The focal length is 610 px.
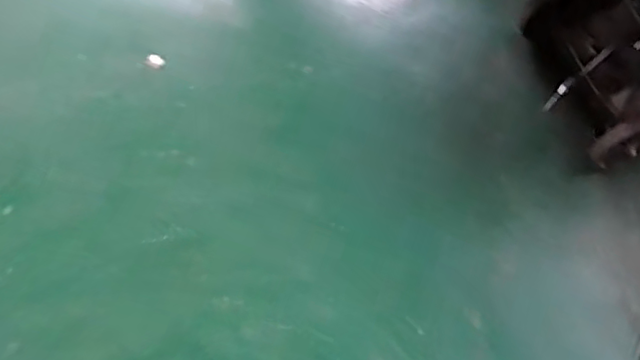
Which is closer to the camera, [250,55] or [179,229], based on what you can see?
[179,229]

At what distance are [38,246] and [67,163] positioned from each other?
251 millimetres

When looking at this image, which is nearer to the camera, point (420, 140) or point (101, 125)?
point (420, 140)

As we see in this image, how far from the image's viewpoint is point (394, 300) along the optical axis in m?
1.542

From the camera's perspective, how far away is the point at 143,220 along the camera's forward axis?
1738 millimetres

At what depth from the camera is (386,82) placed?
1.828 m

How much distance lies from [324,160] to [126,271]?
576 mm

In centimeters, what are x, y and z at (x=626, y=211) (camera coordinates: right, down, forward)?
(80.6, 8.2, 149.5)

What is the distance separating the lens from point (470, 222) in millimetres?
1571

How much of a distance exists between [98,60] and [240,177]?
60.8 centimetres

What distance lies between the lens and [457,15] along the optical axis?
1869 mm

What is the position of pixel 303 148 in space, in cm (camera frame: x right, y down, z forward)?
(-3.4, -8.9, 178.5)

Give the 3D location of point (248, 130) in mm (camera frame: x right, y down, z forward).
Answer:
(-188, -140, 1826)

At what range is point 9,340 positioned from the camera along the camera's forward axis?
1.644m

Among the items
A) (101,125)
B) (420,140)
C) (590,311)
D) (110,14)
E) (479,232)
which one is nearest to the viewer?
(590,311)

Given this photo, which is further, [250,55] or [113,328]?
[250,55]

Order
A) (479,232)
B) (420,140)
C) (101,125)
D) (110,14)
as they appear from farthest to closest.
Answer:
1. (110,14)
2. (101,125)
3. (420,140)
4. (479,232)

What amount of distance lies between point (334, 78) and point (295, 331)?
0.740 metres

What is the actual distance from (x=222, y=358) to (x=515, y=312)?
72.6cm

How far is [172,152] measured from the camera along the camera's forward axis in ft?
6.016

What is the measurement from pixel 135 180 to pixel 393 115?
726 millimetres

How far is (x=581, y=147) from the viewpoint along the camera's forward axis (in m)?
1.564

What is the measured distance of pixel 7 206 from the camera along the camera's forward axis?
71.66 inches
